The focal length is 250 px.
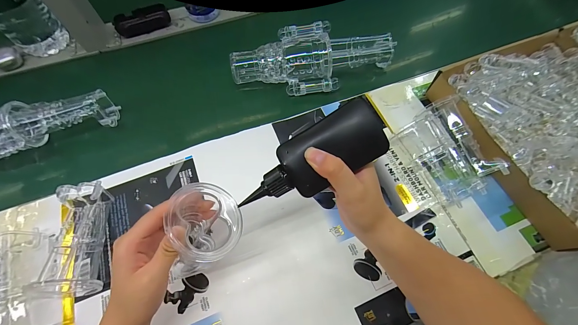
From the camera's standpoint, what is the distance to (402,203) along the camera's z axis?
375 millimetres

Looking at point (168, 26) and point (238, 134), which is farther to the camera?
point (168, 26)

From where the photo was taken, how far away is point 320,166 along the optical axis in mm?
208

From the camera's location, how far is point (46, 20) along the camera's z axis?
46.8 cm

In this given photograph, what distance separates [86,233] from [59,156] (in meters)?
0.194

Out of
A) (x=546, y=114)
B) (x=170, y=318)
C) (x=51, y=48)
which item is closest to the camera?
(x=170, y=318)

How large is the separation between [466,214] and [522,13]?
0.721m

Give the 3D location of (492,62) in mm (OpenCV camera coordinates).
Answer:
(337, -167, 415)

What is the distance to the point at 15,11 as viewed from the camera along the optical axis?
0.430 m

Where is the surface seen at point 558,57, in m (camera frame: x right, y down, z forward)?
(0.465, -0.182, 0.432)

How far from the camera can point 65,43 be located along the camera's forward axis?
529 mm

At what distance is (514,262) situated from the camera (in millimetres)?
337

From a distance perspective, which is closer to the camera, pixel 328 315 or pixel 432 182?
pixel 328 315

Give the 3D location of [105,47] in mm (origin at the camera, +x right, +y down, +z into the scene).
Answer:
(-376, -236, 514)

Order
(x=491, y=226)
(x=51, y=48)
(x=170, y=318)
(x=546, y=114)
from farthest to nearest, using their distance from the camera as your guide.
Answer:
(x=51, y=48)
(x=546, y=114)
(x=491, y=226)
(x=170, y=318)

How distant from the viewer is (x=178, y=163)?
1.286ft

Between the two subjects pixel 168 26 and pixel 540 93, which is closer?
pixel 540 93

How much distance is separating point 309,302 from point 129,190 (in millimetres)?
303

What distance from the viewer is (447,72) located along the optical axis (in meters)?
0.415

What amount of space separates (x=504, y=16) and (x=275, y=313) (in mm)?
1042

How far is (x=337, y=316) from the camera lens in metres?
0.311

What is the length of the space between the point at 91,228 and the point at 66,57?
1.310ft

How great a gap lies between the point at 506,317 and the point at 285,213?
0.269m
